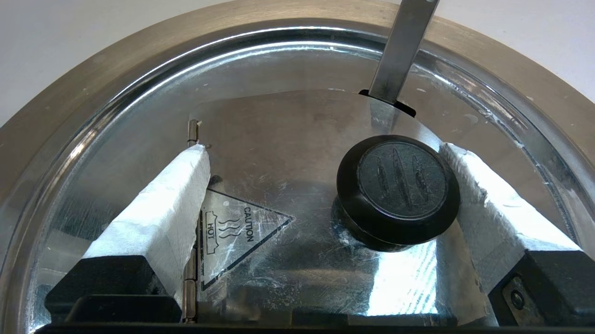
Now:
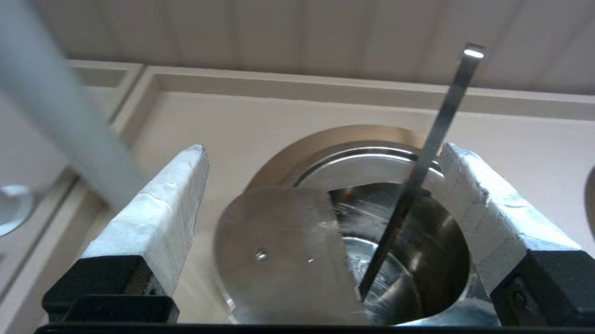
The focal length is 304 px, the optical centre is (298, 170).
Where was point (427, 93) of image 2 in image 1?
out of view
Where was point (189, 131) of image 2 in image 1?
out of view
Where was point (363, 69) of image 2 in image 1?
out of view
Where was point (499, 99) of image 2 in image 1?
out of view
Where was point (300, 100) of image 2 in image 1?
out of view
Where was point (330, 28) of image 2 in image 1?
out of view
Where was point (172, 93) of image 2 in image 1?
out of view
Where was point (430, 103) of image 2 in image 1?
out of view
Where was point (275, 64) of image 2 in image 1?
out of view
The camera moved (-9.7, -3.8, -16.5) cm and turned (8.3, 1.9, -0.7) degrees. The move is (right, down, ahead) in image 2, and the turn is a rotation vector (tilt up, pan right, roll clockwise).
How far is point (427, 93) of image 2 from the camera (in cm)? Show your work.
Same point in image 1: out of view, so can't triangulate
Depth ≈ 37.7 cm
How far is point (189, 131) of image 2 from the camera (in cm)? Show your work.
Same point in image 1: out of view, so can't triangulate
Depth ≈ 36.7 cm
